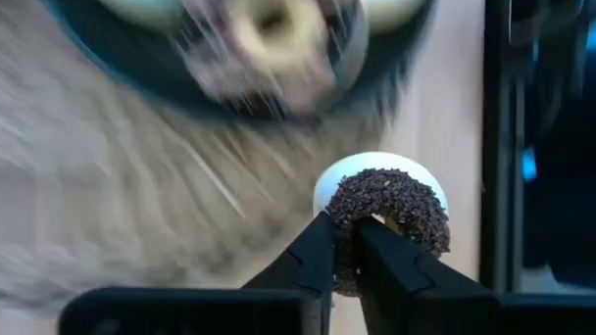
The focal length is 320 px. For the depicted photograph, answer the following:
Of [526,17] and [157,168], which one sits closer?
[157,168]

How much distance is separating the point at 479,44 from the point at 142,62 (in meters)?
0.190

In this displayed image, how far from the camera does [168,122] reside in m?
0.143

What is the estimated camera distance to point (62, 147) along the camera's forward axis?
13.4 centimetres

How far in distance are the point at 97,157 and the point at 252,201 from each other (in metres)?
0.069

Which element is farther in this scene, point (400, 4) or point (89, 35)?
point (400, 4)

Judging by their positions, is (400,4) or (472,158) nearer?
(400,4)

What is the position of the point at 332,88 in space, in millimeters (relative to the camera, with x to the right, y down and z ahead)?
(15, -34, 136)

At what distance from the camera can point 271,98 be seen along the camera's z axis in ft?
0.429

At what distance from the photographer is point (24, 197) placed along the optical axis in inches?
5.08

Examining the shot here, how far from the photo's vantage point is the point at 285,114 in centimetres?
13.5

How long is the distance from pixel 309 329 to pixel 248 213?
0.114 m

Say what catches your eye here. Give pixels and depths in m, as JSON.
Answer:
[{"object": "small chocolate donut", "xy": [393, 215], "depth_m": 0.095}]

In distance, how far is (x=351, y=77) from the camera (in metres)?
0.139

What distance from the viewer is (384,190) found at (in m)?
0.098

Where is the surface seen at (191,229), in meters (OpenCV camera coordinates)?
(-0.047, 0.028, 0.141)

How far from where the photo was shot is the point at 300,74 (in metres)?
0.132

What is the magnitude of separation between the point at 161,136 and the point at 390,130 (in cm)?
11.6
